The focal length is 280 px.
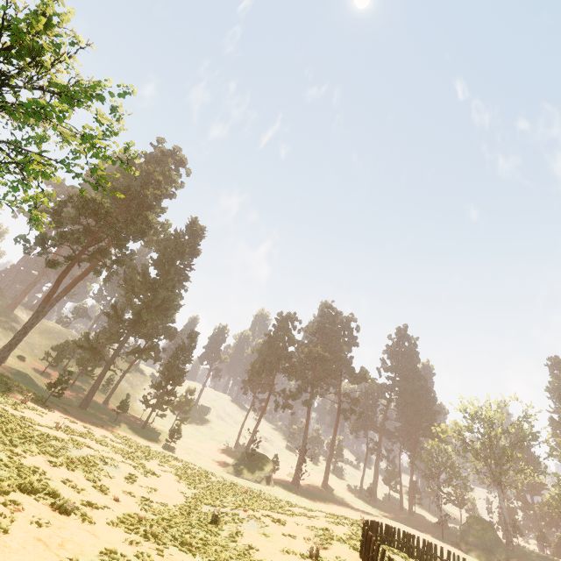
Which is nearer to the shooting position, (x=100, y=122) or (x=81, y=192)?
(x=100, y=122)

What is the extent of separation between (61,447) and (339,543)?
16015 millimetres

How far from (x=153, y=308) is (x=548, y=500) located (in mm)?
83494

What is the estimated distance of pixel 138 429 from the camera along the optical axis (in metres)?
40.1

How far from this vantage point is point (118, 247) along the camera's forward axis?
36.2m

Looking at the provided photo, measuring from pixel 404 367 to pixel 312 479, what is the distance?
111 feet

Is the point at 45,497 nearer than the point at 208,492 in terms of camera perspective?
Yes

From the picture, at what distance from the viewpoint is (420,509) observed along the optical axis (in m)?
71.6

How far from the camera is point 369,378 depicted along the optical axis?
59.5 m

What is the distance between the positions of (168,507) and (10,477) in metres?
8.41

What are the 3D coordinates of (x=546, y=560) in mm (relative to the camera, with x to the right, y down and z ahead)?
(37611, 39594, 39656)

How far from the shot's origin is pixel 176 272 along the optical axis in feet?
156

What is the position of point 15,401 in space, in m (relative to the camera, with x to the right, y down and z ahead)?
(-20.63, 9.38, 21.83)

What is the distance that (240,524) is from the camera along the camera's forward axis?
47.8ft

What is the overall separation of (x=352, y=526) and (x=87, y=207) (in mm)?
39948

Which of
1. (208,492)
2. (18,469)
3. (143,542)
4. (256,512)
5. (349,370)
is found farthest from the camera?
(349,370)

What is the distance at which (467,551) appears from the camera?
40.4 meters

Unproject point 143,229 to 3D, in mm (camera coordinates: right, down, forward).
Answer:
(-17606, -6581, 36000)

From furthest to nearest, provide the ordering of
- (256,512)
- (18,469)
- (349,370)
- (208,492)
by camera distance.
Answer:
(349,370)
(208,492)
(256,512)
(18,469)

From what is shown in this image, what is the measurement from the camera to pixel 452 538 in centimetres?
4688

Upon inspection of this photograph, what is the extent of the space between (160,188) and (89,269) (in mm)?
16110

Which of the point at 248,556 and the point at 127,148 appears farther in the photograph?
the point at 248,556

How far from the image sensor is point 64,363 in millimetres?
60875
